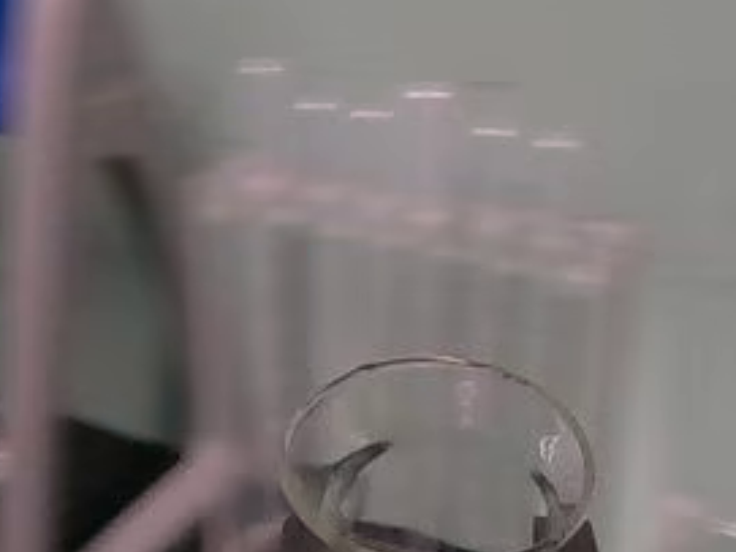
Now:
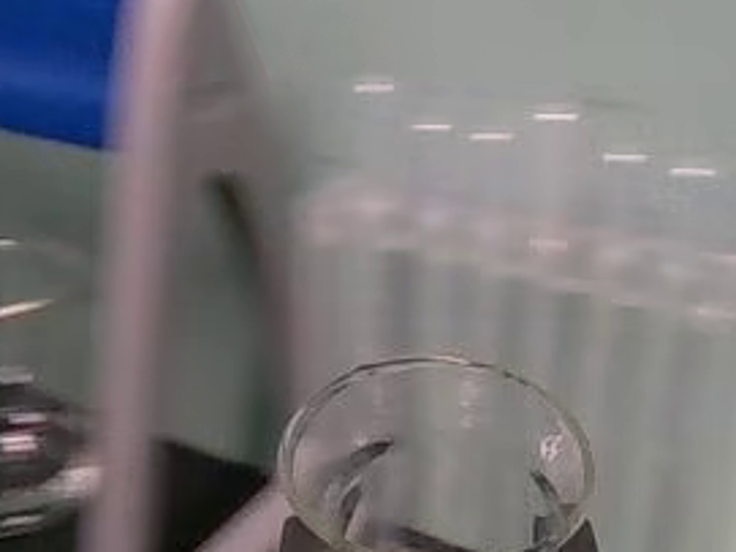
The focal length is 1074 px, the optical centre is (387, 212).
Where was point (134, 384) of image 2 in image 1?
[33, 360]
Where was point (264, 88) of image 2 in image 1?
[165, 74]
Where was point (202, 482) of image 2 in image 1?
[111, 460]
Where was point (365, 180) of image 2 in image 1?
[257, 160]
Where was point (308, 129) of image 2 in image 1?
[208, 113]
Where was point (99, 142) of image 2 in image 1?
out of view
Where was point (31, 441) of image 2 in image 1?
out of view
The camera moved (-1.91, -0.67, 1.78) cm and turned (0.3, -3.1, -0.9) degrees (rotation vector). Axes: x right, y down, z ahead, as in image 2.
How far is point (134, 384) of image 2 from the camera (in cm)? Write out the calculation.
In image 1: (33, 360)
Lens distortion: small
Corrected for the turn = (33, 360) rotated by (-0.3, 3.1, 0.9) degrees = (94, 358)
Parallax in x = 94 − 134 = -40 px
Pixels from centre = 94 − 387 = -293 px
Depth = (focal length × move right − pixels from centre × move ahead) / parallax = (1074 × (-1.91) − (-293) × 1.78) / (-40) = (-2051.34 − (-521.54)) / (-40) = -1529.8 / (-40) = 38.2 cm
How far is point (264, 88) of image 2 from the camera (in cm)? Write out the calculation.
In image 1: (165, 74)
Lens distortion: small
Corrected for the turn = (165, 74) rotated by (-0.3, 3.1, 0.9) degrees = (227, 78)
Parallax in x = 227 − 264 = -37 px
Pixels from centre = 227 − 387 = -160 px
Depth = (focal length × move right − pixels from centre × move ahead) / parallax = (1074 × (-1.91) − (-160) × 1.78) / (-37) = (-2051.34 − (-284.8)) / (-37) = -1766.54 / (-37) = 47.7 cm
